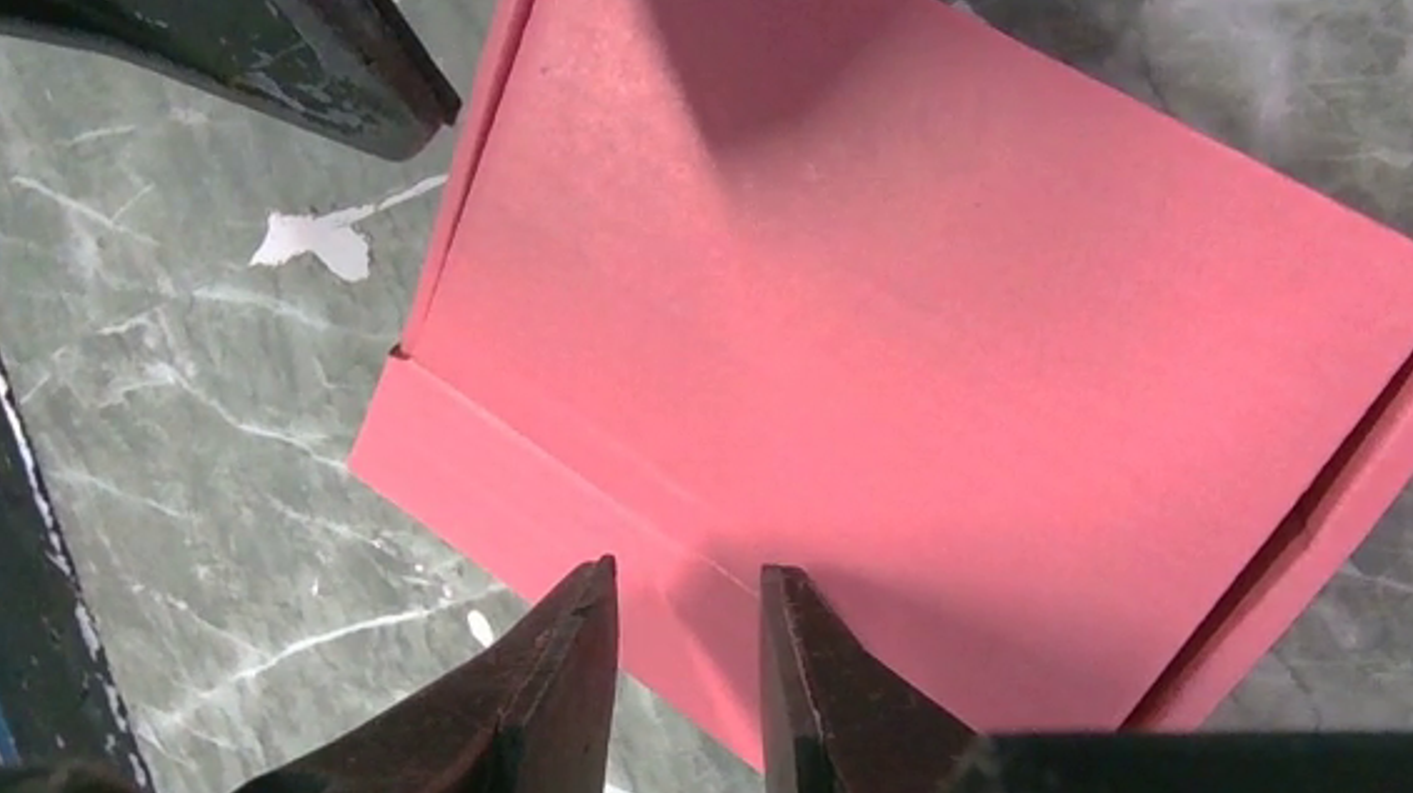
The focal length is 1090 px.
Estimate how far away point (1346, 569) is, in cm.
14.3
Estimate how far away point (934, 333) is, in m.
0.135
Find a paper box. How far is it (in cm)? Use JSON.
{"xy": [879, 321], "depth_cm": 13.8}
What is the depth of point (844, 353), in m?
0.141
